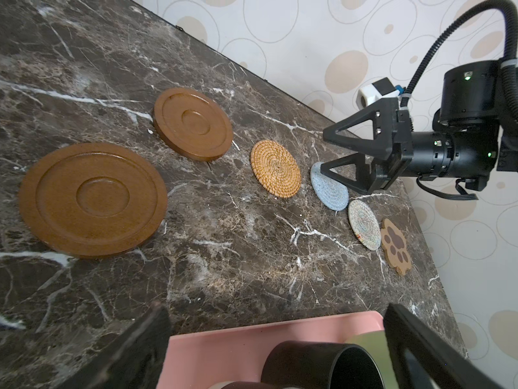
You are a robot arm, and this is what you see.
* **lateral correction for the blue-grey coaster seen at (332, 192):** Right.
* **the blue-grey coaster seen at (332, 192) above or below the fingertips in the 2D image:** Above.
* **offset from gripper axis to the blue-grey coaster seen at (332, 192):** Right: 0.12 m / down: 0.11 m.
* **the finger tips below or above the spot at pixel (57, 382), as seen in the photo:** Above.
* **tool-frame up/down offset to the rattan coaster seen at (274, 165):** Down: 0.04 m.
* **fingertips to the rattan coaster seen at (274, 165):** 0.30 m.
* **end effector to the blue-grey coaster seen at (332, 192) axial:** 0.34 m.
